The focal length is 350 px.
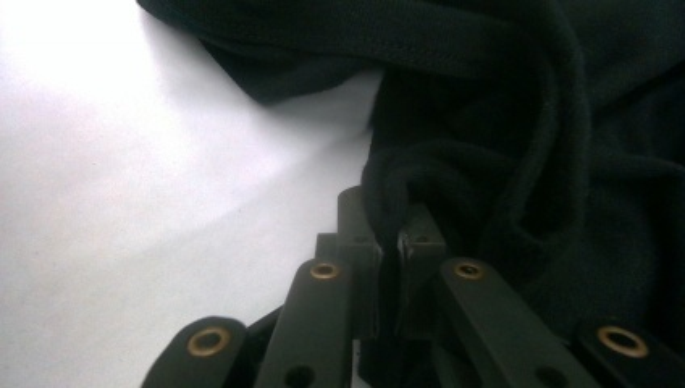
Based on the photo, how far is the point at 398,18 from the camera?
93 mm

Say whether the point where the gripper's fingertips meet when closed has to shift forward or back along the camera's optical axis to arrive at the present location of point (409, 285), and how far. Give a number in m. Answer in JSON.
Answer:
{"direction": "back", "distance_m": 0.035}

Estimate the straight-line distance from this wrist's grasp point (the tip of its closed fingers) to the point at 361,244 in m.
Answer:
0.036

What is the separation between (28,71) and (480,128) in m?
0.154

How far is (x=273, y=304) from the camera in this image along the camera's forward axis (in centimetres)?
10.8

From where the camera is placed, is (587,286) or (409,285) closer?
(409,285)

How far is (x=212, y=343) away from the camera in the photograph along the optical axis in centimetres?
5.7

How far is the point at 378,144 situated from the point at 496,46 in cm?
4.5

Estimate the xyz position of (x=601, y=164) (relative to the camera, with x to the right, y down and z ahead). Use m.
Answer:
(0.102, -0.012, 0.136)

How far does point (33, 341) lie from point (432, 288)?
4.12 inches

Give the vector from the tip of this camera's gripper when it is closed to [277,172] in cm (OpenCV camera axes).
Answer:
(-3.3, -1.5, 1.1)

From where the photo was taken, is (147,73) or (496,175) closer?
(496,175)

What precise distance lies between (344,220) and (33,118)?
0.109 meters

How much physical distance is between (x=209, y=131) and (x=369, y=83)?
0.063 m

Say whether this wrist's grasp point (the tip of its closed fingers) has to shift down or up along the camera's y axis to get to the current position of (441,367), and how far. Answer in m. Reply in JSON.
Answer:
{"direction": "down", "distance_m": 0.028}

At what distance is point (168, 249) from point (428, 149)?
0.284 feet

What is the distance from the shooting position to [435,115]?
0.396 feet

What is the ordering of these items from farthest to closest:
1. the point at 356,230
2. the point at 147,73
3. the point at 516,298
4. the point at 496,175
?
the point at 147,73, the point at 496,175, the point at 356,230, the point at 516,298

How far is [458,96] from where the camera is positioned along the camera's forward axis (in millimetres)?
113

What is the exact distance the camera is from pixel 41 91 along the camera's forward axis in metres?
0.118

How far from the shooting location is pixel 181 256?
0.354 ft

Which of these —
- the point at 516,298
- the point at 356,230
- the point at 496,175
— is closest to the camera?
the point at 516,298

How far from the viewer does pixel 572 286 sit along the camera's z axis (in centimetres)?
11.1

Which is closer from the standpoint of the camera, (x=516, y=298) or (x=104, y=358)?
(x=516, y=298)

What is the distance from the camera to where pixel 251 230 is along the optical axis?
0.377ft

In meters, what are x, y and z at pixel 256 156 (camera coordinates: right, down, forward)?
(-0.031, -0.014, 0.125)

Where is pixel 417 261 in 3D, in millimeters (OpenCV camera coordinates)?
(16, 15, 77)
